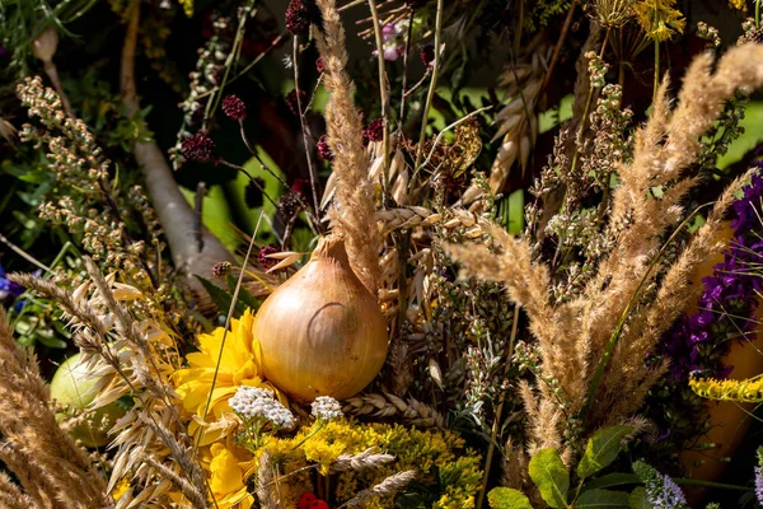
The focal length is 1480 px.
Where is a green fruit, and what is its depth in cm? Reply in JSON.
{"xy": [80, 401], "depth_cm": 100.9}
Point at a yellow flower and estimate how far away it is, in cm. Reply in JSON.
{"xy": [226, 373], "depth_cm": 87.3}
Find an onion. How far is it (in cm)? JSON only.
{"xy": [322, 330], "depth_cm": 85.0}
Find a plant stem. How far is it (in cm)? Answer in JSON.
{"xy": [307, 136], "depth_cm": 100.6}
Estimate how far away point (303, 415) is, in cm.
88.7
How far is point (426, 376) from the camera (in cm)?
90.8
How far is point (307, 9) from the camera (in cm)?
91.5
